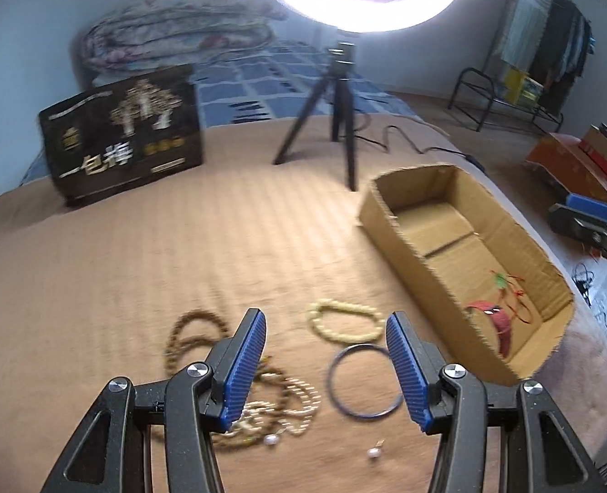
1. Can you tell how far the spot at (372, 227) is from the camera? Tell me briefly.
Roughly 30.4 cm.
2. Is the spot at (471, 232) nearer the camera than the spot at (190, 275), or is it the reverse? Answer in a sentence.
Pretty sure it's the spot at (190, 275).
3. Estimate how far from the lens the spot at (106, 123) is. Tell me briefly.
27.4 cm, roughly.
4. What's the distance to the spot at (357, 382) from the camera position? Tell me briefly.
Approximately 21.7 cm.
